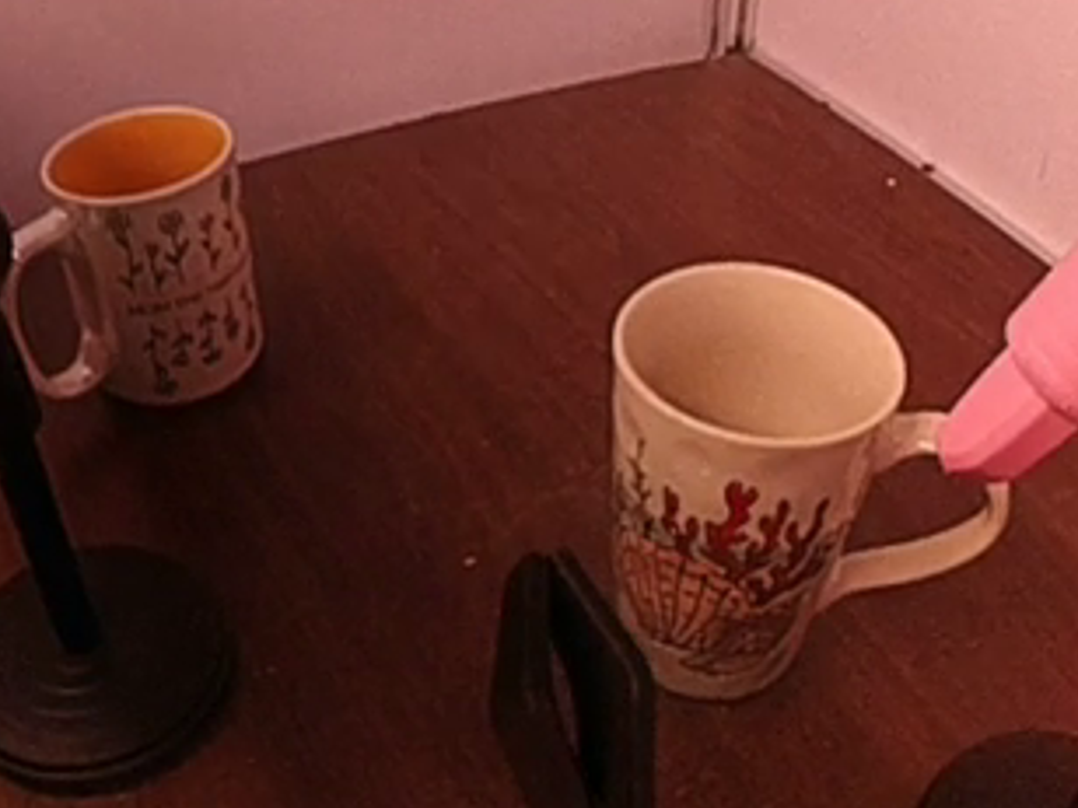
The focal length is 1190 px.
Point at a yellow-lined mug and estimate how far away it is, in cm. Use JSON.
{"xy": [148, 218], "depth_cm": 48.2}
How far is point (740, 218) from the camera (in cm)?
67.0
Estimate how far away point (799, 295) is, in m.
0.385
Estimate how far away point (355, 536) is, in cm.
49.8
